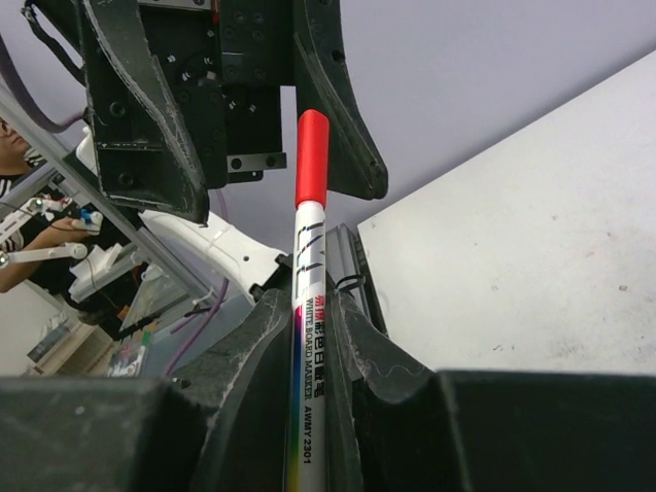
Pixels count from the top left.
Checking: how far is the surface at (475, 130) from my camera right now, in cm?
about 74.2cm
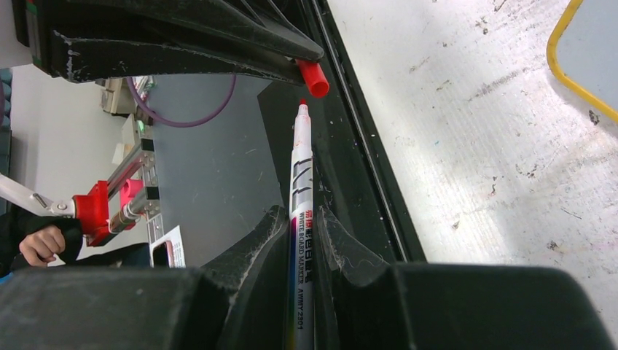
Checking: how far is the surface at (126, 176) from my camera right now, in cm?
about 85.4cm
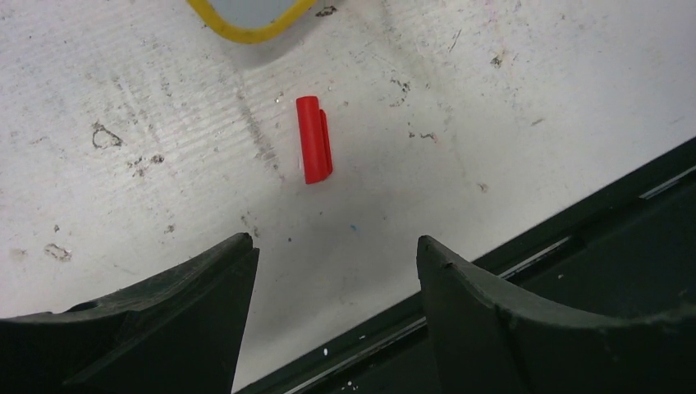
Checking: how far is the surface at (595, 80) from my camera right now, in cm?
about 20.6cm
